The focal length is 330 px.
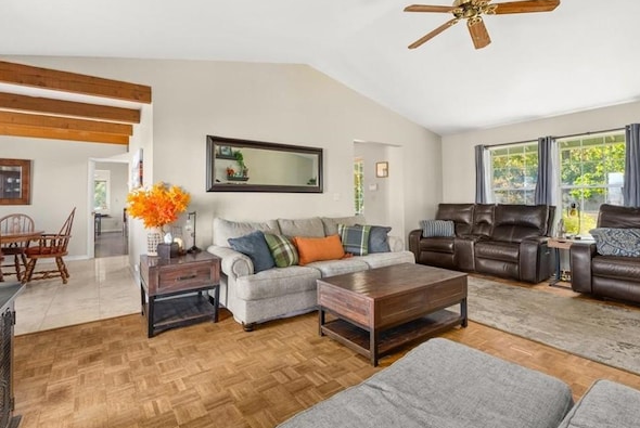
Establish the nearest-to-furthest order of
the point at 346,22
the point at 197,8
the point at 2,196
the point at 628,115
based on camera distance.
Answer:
the point at 197,8
the point at 346,22
the point at 628,115
the point at 2,196

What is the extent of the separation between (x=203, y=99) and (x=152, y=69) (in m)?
0.56

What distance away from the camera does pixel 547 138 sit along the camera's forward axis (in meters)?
4.85

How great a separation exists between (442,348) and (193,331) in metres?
2.15

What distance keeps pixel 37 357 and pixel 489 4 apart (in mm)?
4032

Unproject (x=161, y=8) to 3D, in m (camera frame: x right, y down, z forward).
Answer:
(-1.21, -1.56, 2.45)

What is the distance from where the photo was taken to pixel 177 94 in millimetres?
3478

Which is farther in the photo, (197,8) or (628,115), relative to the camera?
(628,115)

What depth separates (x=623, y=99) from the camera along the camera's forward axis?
4156 millimetres

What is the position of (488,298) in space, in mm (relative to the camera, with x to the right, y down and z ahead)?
(1887, 948, 3686)

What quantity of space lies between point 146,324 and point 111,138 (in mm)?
4340

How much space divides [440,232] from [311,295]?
3.05m

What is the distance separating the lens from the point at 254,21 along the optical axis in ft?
9.54

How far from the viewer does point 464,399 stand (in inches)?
43.7

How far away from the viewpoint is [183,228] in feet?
11.6

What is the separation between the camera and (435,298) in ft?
8.70

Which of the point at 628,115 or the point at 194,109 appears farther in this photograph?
the point at 628,115

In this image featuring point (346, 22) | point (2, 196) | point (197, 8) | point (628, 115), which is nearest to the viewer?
point (197, 8)

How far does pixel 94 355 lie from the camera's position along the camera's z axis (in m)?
2.32

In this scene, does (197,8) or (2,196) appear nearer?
(197,8)

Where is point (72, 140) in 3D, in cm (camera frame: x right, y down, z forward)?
(-456, -136, 588)

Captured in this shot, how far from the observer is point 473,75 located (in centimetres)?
403

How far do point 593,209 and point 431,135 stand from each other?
107 inches
